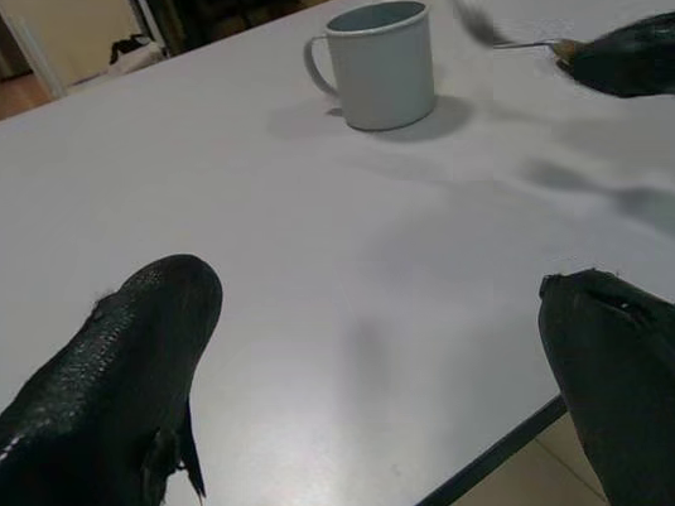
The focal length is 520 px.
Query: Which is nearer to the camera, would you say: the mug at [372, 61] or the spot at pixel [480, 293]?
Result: the spot at pixel [480, 293]
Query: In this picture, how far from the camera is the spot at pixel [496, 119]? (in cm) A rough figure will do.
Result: 39cm
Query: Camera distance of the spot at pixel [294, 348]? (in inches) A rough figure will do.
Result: 10in
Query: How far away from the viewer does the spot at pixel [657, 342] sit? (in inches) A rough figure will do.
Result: 3in
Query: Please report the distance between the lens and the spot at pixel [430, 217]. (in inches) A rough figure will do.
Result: 12in
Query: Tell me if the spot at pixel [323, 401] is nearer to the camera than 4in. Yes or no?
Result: no
